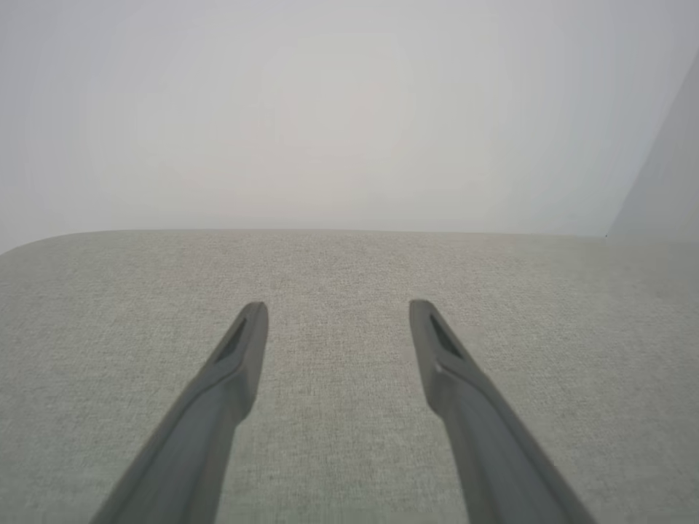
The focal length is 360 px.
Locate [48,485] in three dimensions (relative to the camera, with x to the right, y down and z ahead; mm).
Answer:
(-153, 114, 166)

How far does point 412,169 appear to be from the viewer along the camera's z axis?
62.4 centimetres

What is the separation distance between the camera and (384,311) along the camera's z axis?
0.958 ft

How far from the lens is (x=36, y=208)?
576 millimetres

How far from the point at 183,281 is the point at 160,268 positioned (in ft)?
0.13

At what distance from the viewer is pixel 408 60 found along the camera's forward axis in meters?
0.54

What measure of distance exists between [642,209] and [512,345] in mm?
681

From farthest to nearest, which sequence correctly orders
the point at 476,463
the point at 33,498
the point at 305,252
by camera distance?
1. the point at 305,252
2. the point at 33,498
3. the point at 476,463

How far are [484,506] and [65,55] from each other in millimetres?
672

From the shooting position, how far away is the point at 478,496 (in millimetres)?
61

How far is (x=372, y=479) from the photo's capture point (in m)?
0.18

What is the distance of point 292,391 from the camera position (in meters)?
0.22

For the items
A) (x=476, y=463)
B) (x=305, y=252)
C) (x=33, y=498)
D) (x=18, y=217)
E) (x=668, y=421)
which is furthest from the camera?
(x=18, y=217)

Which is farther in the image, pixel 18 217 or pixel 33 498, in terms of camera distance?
pixel 18 217

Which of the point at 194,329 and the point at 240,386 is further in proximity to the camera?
the point at 194,329

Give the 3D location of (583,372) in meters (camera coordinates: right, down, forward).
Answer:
(0.168, 0.079, 0.250)

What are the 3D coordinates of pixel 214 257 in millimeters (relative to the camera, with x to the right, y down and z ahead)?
(-137, -5, 361)

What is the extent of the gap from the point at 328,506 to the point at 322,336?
11.5cm

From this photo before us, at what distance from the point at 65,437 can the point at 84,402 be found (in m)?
0.02

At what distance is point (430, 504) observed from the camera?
0.17 m

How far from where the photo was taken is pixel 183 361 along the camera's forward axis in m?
0.24

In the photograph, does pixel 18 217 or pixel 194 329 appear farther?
pixel 18 217

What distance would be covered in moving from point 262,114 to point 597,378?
0.53m
